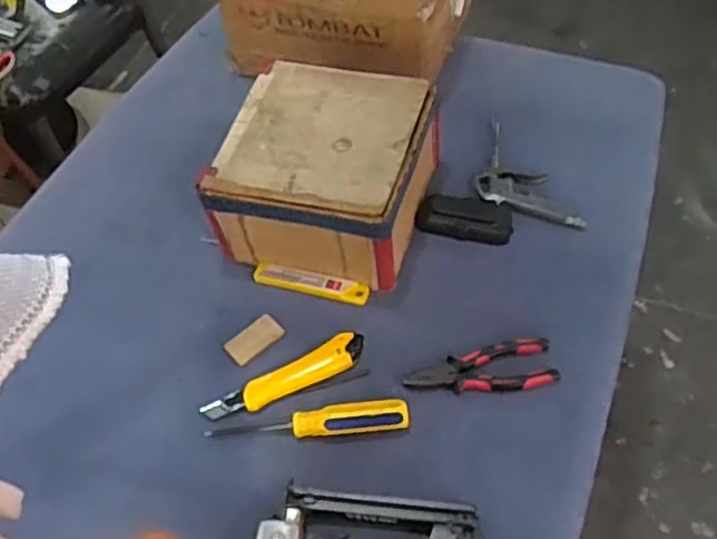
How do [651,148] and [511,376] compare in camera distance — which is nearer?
[511,376]

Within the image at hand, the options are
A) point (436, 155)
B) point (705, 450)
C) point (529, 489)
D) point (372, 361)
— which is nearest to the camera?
point (529, 489)

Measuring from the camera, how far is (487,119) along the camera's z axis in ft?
3.27

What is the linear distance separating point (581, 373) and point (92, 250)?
607 millimetres

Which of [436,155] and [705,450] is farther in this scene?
[705,450]

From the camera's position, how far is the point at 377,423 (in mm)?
717

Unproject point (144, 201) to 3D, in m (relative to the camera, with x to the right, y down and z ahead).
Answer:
(-0.288, -0.092, 0.984)

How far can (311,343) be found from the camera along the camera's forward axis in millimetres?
792

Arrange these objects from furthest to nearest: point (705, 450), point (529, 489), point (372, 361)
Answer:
point (705, 450) → point (372, 361) → point (529, 489)

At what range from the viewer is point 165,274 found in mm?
894

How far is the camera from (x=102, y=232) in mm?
948

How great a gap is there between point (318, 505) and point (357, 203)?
29.8cm

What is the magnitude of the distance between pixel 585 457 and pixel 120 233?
0.62 metres

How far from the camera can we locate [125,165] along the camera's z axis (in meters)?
1.04

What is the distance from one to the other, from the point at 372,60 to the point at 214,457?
0.57 metres

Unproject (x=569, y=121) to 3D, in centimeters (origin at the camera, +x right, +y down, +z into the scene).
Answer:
(28.5, -20.0, 98.9)

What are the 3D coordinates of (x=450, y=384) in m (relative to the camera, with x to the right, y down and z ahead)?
(0.095, 0.119, 0.754)

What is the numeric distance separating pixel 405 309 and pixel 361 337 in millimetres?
64

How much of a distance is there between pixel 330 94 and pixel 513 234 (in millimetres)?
276

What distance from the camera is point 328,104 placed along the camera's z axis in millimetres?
859

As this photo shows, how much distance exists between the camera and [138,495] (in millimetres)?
719

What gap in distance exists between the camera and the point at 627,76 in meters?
1.02

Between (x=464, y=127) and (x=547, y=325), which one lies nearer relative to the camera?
(x=547, y=325)
